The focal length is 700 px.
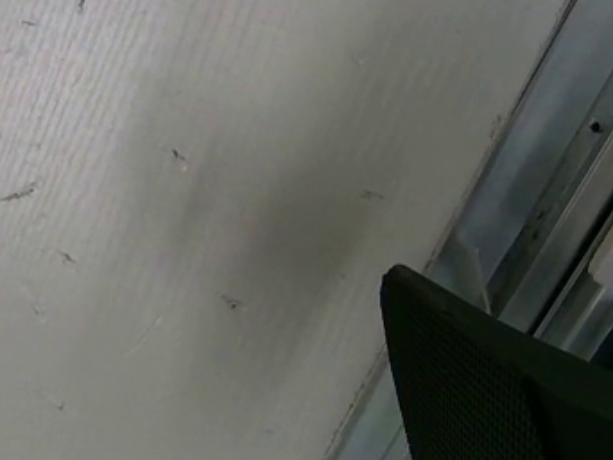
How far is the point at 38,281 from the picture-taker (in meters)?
0.22

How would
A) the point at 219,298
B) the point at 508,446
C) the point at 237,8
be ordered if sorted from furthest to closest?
1. the point at 219,298
2. the point at 237,8
3. the point at 508,446

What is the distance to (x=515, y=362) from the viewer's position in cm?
9.8

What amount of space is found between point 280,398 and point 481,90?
0.11 metres

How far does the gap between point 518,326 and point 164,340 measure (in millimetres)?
116

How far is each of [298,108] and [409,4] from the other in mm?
42

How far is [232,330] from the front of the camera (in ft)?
0.74

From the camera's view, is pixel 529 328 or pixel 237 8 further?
pixel 529 328

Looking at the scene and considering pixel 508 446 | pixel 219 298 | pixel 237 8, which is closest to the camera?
pixel 508 446

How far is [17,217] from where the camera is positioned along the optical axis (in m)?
0.22

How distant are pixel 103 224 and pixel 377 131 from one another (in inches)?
3.53

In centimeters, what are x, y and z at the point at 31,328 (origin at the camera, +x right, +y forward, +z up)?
(-9.2, 22.7, -3.3)

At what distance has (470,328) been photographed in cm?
11.1

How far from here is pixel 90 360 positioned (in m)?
0.23

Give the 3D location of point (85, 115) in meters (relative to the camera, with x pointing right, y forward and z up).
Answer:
(-0.068, 0.209, 0.035)

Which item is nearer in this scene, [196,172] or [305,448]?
[196,172]

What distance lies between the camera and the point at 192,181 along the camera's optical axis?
0.21m

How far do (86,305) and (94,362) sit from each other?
0.02m

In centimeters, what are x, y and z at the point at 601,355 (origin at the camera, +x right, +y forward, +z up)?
(8.7, 22.5, -3.7)

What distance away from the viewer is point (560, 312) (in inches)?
9.25

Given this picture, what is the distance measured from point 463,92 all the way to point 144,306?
11.8cm

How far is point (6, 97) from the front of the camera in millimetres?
208

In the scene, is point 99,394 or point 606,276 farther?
point 99,394
